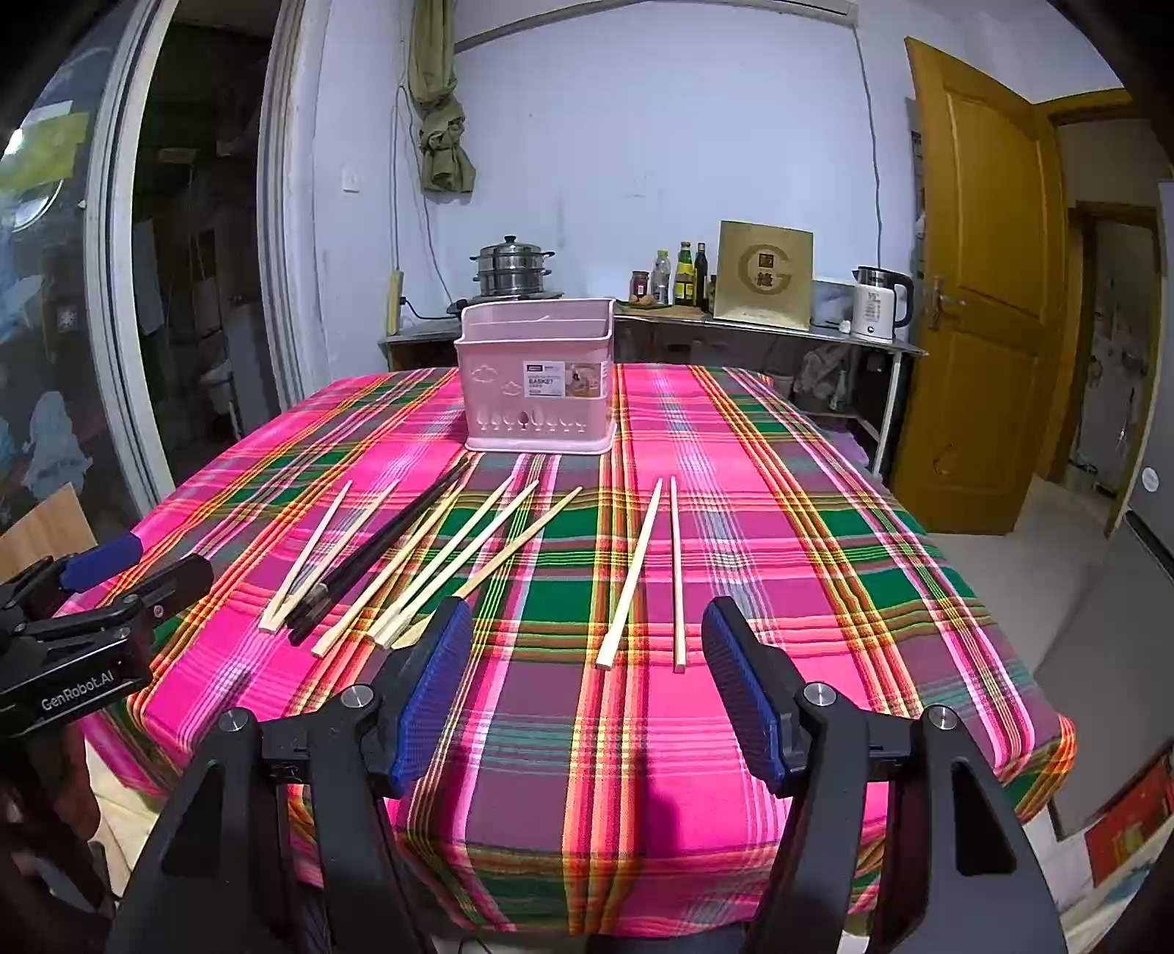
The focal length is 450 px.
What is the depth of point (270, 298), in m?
1.089
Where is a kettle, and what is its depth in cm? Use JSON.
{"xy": [874, 306], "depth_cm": 108.1}
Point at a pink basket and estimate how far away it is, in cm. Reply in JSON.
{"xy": [536, 362], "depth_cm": 39.3}
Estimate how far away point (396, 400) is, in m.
0.617
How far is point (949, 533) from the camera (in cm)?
141.7
